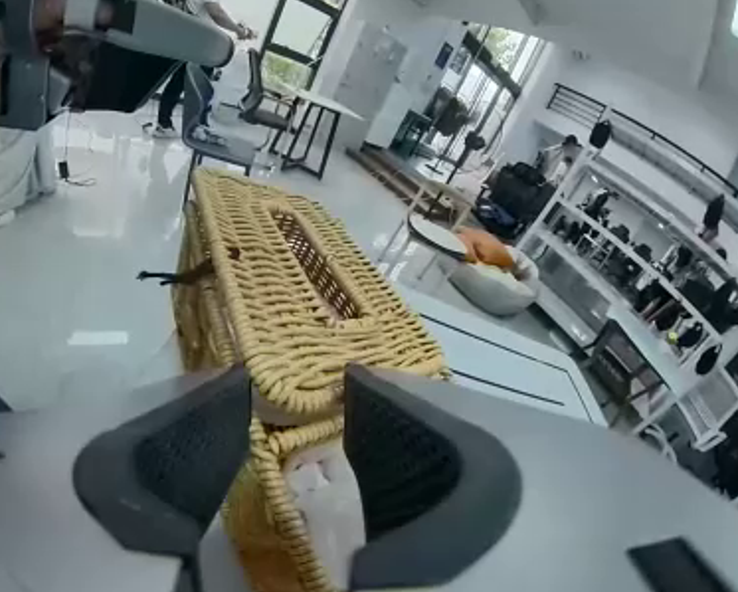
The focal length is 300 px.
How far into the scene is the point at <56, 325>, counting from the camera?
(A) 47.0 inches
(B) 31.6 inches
(B) 31.6 inches
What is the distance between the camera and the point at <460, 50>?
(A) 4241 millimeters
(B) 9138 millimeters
(A) 4241 millimeters
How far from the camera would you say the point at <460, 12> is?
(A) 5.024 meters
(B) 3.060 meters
(B) 3.060 meters
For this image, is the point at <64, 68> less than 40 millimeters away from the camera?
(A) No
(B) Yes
(A) No
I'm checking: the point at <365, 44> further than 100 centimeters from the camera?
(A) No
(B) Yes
(B) Yes
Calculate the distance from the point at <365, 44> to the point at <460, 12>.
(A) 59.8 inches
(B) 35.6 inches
(A) 59.8 inches
